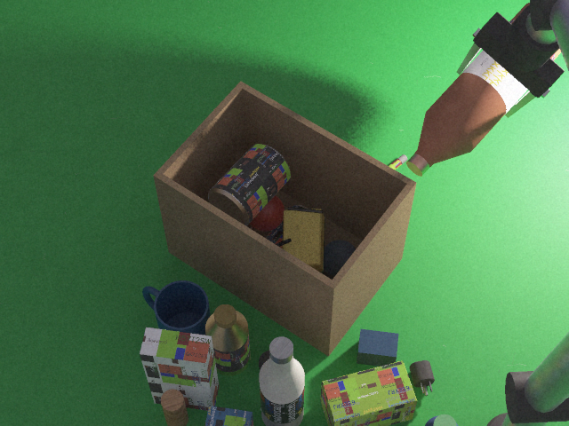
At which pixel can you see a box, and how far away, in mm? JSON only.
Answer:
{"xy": [369, 397], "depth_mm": 1450}

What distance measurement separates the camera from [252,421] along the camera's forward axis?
1.467 meters

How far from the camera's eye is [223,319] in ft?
4.691

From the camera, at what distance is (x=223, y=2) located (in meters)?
1.912

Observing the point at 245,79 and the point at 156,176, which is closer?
the point at 156,176

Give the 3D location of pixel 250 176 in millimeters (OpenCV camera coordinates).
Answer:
(-48, -52, 1506)

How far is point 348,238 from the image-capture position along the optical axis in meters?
1.658

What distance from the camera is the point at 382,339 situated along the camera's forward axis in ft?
5.016

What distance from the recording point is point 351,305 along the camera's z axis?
151.2cm

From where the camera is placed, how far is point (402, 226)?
59.99 inches

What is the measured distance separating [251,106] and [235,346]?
35.5cm

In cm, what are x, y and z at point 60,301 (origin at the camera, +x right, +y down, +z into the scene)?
(-33.9, 13.3, 160.7)

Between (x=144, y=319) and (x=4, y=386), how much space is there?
0.728 ft

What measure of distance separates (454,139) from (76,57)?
2.328ft

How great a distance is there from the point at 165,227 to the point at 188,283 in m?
0.112

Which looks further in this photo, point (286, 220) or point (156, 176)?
point (286, 220)

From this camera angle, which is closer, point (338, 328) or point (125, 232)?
point (338, 328)

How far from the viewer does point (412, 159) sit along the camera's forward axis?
59.86 inches
